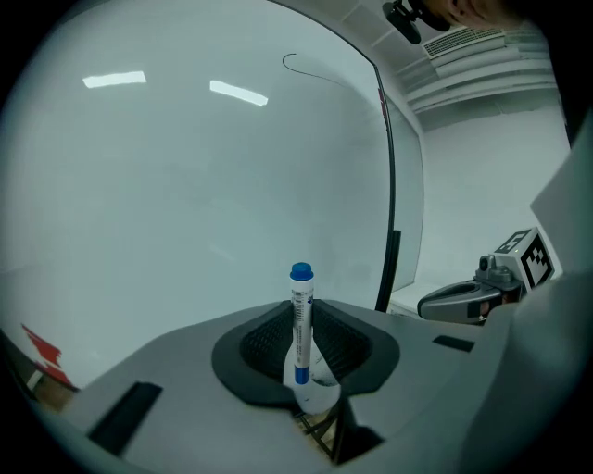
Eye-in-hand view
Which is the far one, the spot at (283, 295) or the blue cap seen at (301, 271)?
The spot at (283, 295) is deeper.

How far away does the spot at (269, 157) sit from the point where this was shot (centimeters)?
The spot at (269, 157) sits about 13.2 centimeters away.

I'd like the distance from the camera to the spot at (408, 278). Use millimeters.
Estimated at 1058 millimeters.

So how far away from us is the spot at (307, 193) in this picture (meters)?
0.158 meters.

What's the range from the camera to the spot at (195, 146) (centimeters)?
It's roughly 9.7 centimeters from the lens.

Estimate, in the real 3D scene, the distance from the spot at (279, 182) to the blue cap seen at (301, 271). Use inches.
It comes to 3.7 inches.

